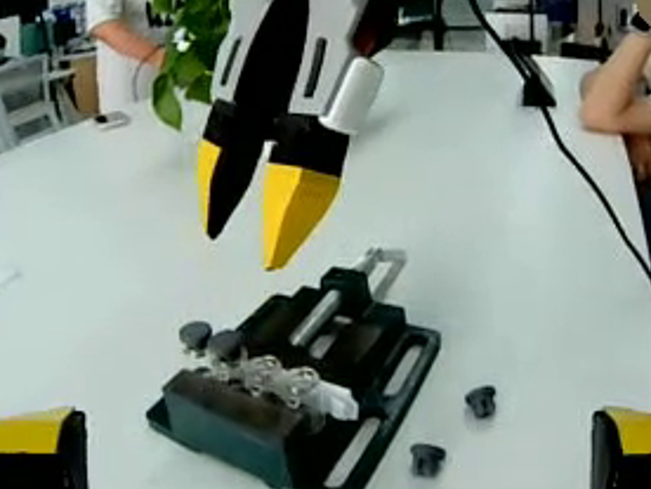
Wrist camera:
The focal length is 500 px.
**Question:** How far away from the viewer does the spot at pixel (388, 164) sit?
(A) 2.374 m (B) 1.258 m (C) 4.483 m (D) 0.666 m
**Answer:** D

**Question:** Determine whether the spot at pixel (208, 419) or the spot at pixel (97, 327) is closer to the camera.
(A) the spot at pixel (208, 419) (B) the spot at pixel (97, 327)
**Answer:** A

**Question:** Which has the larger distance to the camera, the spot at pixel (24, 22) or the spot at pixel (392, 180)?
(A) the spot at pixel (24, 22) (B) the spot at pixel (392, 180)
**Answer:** A

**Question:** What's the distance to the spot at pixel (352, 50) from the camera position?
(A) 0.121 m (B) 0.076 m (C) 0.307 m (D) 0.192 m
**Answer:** D

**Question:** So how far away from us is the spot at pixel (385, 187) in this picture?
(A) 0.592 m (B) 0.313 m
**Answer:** A

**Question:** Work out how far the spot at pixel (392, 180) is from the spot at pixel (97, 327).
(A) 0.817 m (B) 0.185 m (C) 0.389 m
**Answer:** C

